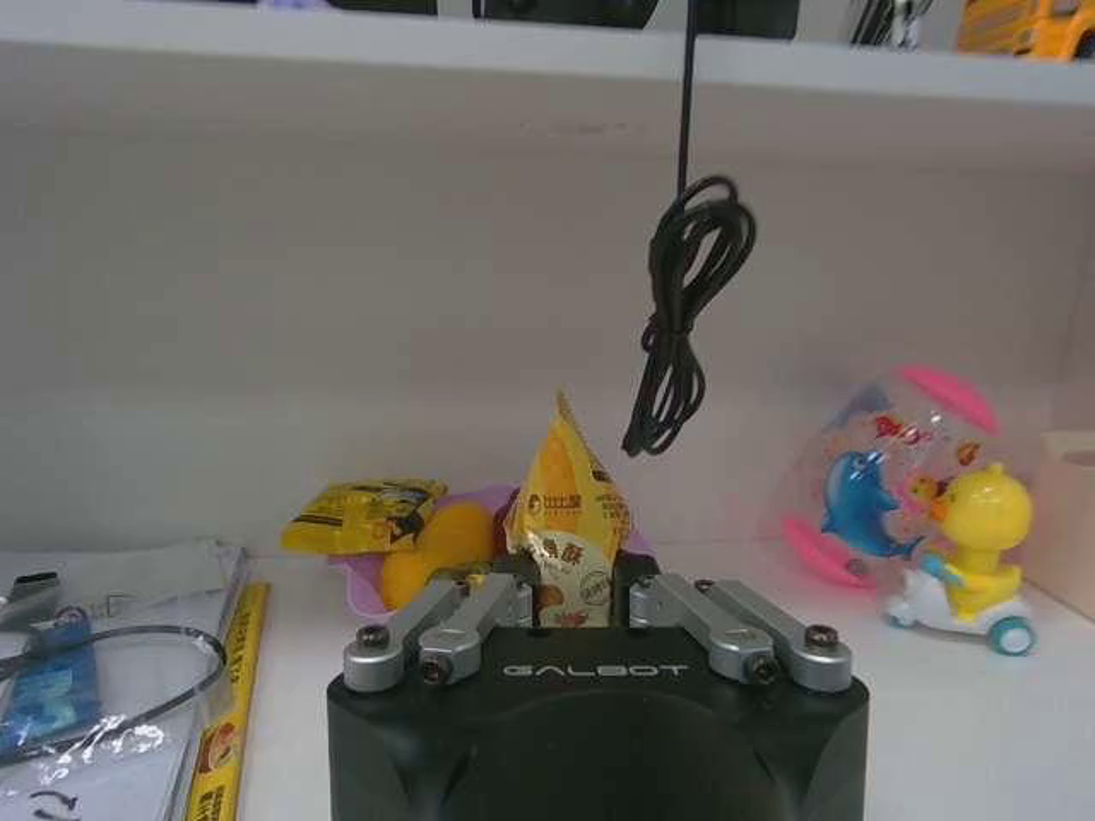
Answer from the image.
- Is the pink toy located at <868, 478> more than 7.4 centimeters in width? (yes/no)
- yes
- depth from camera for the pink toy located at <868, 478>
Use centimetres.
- Maybe 48.3 centimeters.
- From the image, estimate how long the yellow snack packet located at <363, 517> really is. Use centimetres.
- 9.1 centimeters.
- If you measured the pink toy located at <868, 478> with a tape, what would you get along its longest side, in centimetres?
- My estimate is 17.9 centimeters.
